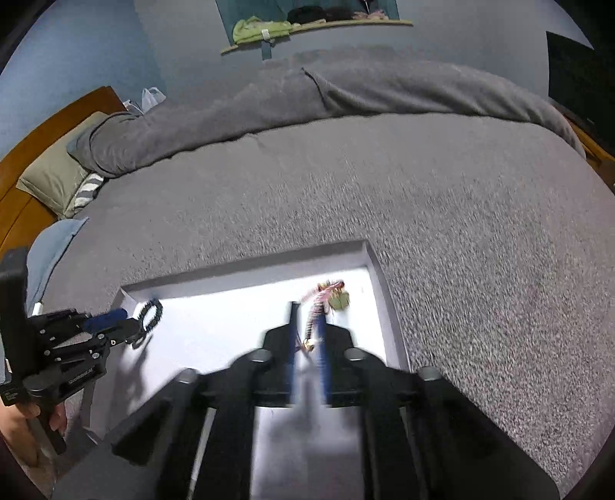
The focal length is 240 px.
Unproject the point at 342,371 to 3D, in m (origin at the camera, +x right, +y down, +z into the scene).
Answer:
(0.014, 0.043, 0.077)

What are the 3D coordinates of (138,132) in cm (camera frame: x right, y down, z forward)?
(-64.9, -47.0, 66.9)

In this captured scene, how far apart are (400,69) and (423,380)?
0.591 m

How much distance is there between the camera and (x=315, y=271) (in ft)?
0.649

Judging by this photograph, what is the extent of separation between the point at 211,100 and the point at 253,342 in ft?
2.417

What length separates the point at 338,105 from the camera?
0.438 metres

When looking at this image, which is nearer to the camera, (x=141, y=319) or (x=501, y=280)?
(x=501, y=280)

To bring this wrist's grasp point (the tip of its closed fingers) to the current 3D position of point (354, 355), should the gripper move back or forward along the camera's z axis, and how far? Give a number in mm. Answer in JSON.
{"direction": "back", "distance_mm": 48}

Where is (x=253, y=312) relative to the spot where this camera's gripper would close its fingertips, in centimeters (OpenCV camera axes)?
(-4.5, 1.5, 6.9)

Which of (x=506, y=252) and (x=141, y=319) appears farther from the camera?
(x=141, y=319)

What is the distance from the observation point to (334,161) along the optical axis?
1.091 feet

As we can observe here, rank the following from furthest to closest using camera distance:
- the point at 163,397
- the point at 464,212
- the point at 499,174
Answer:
the point at 499,174 > the point at 464,212 > the point at 163,397

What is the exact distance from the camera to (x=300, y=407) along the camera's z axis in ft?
0.447

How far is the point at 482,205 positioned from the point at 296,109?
17.03 inches

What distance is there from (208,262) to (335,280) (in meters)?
0.152

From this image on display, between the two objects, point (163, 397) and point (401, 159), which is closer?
point (163, 397)

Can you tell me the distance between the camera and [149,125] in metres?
0.682

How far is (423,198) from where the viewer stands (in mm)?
240

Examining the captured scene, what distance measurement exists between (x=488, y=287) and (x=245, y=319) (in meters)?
0.212

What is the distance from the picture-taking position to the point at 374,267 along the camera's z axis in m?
0.165

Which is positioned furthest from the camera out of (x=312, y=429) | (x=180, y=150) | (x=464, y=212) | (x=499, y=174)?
(x=180, y=150)

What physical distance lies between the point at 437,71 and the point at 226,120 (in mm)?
537

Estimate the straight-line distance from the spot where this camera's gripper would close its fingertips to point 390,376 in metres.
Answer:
0.067

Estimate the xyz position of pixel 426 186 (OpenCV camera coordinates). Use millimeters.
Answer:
(148, -80, 251)

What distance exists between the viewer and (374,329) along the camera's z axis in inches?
6.29

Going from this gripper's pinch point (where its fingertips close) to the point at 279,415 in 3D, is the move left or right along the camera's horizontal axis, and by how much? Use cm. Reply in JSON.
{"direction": "left", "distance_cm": 1.9}

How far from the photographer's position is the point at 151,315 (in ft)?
0.743
